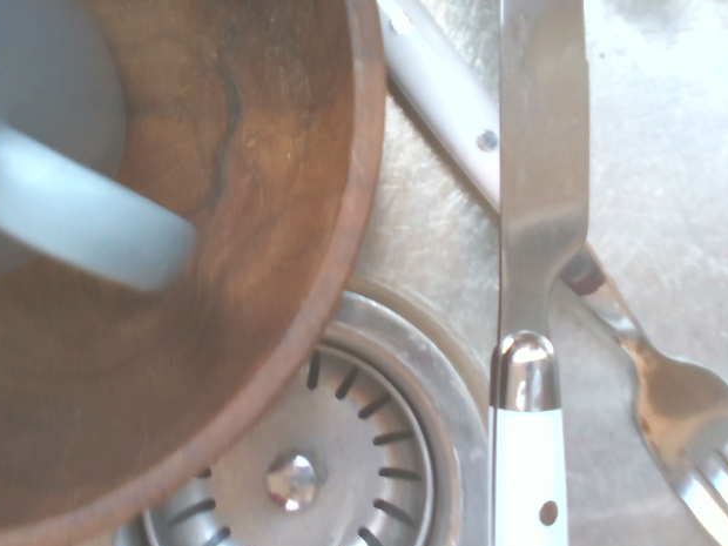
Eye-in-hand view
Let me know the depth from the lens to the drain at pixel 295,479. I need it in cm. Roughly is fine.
about 20 centimeters
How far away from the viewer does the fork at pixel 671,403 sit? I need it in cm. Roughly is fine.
about 18 centimeters
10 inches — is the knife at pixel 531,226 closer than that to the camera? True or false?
true
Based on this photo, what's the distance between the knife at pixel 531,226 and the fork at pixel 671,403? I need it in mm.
about 65 millimeters
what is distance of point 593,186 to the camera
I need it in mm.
about 183 millimeters
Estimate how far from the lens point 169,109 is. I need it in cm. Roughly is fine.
about 18 centimeters
